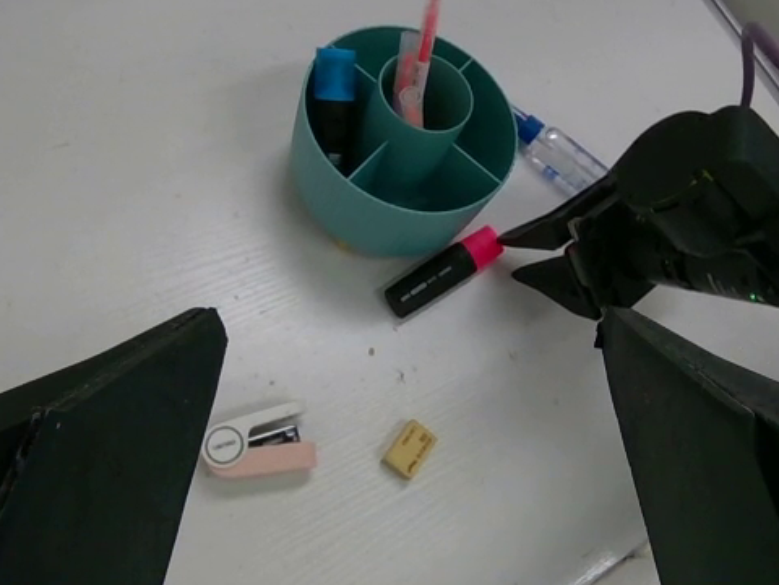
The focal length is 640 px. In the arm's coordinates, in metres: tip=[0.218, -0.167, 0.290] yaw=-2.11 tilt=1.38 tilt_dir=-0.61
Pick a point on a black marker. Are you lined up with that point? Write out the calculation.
Black marker: pixel (448, 268)
Going straight down, the gripper lands at: (281, 479)
Gap right in the picture ≈ 0.104 m
Gap up in the picture ≈ 0.148 m
Picture right, in the arm's axes = (cos(yaw), sin(yaw)) = (cos(-2.11), sin(-2.11)) = (-0.513, -0.858)
Picture up, in the arm's axes = (-sin(yaw), cos(yaw)) = (0.858, -0.513)
Move = gap right × picture right + gap up × picture up = 0.104 × (-0.513, -0.858) + 0.148 × (0.858, -0.513) = (0.074, -0.165) m
Goal = tip + move = (0.218, -0.167) + (0.074, -0.165) = (0.292, -0.332) m
Length of the move = √(0.074² + (-0.165)²) = 0.181 m
Lined up (within 0.02 m)? 0.181 ≥ 0.02, so no
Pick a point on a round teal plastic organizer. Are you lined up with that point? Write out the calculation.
Round teal plastic organizer: pixel (416, 186)
Going straight down, the gripper lands at: (281, 479)
Gap right in the picture ≈ 0.067 m
Gap up in the picture ≈ 0.189 m
Picture right, in the arm's axes = (cos(yaw), sin(yaw)) = (cos(-2.11), sin(-2.11)) = (-0.513, -0.858)
Picture up, in the arm's axes = (-sin(yaw), cos(yaw)) = (0.858, -0.513)
Move = gap right × picture right + gap up × picture up = 0.067 × (-0.513, -0.858) + 0.189 × (0.858, -0.513) = (0.128, -0.154) m
Goal = tip + move = (0.218, -0.167) + (0.128, -0.154) = (0.346, -0.321) m
Length of the move = √(0.128² + (-0.154)²) = 0.200 m
Lined up (within 0.02 m)? 0.200 ≥ 0.02, so no
